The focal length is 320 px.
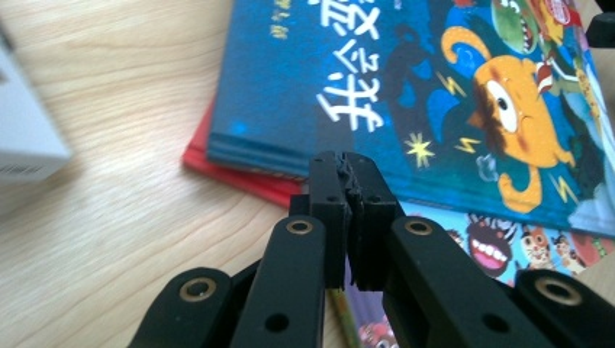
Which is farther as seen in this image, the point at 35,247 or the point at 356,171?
the point at 35,247

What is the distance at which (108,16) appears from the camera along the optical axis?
5.80 inches

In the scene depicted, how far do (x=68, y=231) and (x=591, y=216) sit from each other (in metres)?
0.29

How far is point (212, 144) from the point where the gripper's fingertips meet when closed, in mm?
54

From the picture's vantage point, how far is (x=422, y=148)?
16.6 cm

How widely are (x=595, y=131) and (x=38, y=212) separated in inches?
13.32

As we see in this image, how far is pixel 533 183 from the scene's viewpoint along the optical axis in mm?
189

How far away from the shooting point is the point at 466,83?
192 mm

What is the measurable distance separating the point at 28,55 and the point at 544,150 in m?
0.28

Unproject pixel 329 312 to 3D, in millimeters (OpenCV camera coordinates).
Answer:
(11, 65, 148)

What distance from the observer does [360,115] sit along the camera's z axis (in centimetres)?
16.0

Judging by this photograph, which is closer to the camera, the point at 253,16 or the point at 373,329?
the point at 373,329

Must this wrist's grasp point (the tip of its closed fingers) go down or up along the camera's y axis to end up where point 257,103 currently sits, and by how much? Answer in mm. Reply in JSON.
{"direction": "up", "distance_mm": 34}

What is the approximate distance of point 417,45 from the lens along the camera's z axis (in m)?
0.19

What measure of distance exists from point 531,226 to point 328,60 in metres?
0.16

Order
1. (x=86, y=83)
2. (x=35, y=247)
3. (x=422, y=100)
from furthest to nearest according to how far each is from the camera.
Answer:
1. (x=422, y=100)
2. (x=86, y=83)
3. (x=35, y=247)

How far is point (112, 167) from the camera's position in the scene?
0.13 m

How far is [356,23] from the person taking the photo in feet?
0.58

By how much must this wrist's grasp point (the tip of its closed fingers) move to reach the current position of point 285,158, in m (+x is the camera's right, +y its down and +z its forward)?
(-0.020, -0.009, 0.027)

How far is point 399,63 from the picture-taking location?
180mm

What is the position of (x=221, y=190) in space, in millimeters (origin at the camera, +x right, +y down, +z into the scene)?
(-40, 8, 145)

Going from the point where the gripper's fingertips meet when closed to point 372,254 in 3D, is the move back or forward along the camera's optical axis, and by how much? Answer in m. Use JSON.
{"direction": "back", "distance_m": 0.031}

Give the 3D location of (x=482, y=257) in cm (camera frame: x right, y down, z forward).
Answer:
(9.3, 4.4, 16.7)

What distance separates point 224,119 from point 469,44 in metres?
0.17

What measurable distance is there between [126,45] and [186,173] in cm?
6.8

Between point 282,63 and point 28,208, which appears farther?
point 282,63

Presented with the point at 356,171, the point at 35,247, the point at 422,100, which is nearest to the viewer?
the point at 356,171
